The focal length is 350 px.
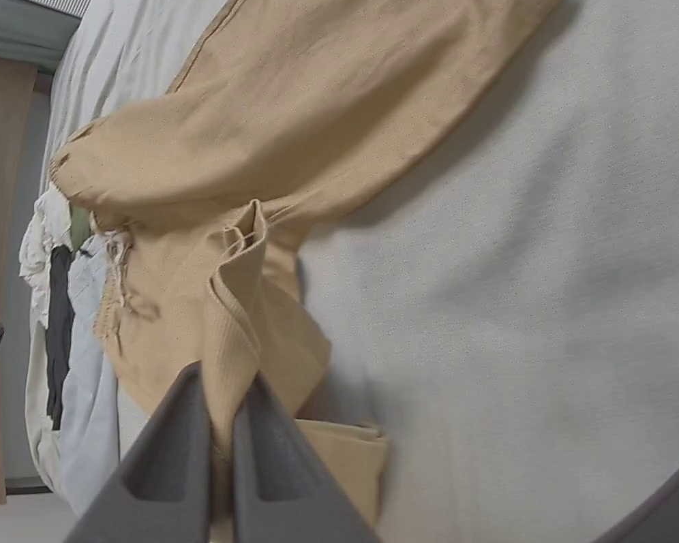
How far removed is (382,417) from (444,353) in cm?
4.9

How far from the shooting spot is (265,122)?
197 millimetres

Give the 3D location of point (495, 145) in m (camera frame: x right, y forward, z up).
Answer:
(0.073, 0.156, 0.052)

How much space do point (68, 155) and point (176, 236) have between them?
0.607ft

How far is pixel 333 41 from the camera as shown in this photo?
0.596 feet

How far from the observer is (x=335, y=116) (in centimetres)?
18.3

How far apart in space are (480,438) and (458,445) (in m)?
0.01

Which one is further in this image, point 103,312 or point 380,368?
point 103,312

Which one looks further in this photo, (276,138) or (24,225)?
(24,225)

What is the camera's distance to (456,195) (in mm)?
169

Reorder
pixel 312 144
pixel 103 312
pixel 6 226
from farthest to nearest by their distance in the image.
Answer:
pixel 6 226
pixel 103 312
pixel 312 144

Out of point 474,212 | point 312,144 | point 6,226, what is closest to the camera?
point 474,212

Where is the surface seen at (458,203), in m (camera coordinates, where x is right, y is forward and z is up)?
(0.057, 0.168, 0.029)

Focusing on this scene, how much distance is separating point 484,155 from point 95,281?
0.49 metres

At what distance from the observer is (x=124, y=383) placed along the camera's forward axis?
1.153ft

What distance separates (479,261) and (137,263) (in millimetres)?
314

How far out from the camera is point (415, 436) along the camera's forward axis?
0.18 meters

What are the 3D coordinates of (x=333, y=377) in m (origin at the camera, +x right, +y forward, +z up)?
(-0.002, 0.212, -0.061)

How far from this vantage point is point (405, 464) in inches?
7.25

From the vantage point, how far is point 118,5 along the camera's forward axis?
50.8 centimetres

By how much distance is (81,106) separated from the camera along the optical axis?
589 millimetres

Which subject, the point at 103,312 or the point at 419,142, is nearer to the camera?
the point at 419,142

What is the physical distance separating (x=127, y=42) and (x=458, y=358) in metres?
0.61
